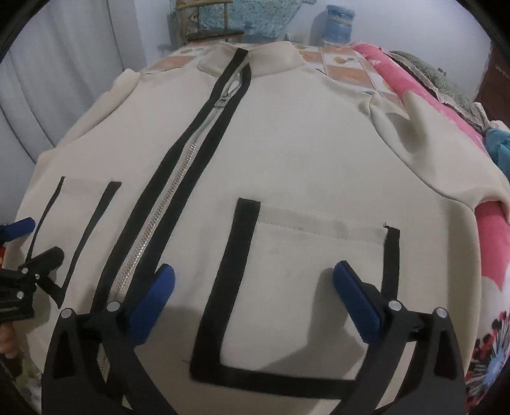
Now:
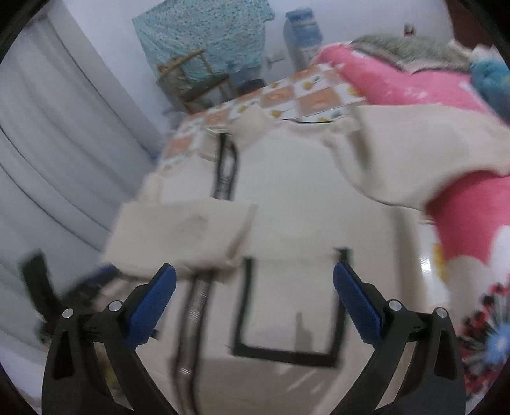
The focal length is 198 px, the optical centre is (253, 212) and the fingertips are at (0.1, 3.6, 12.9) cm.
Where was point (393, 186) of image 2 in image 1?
[448, 178]
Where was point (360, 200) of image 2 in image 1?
[408, 178]
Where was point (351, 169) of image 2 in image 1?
[395, 144]
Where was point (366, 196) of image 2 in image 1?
[415, 176]
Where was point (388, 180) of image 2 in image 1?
[442, 170]
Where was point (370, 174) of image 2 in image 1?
[423, 156]
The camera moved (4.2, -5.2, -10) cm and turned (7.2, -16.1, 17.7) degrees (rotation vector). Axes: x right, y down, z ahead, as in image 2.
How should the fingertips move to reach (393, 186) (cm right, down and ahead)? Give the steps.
In image 1: (448, 178)
Lens distortion: too large to triangulate
Depth by eye ≈ 16.9 cm
Right of the camera ≈ 14.9 cm
Down from the camera ≈ -2.7 cm
From the fingertips = (right, down, depth) - fingertips = (14.9, -2.7, 16.9) - (0.1, 3.6, 12.9) = (14.8, -6.3, 4.0) cm
Between the fingers? no
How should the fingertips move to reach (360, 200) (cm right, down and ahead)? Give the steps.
In image 1: (408, 178)
Lens distortion: too large to triangulate
Depth by eye ≈ 20.5 cm
Right of the camera ≈ 12.5 cm
Down from the camera ≈ -1.3 cm
From the fingertips = (right, down, depth) - fingertips = (12.5, -1.3, 20.5) - (0.1, 3.6, 12.9) = (12.4, -4.9, 7.6) cm
Between the fingers? no
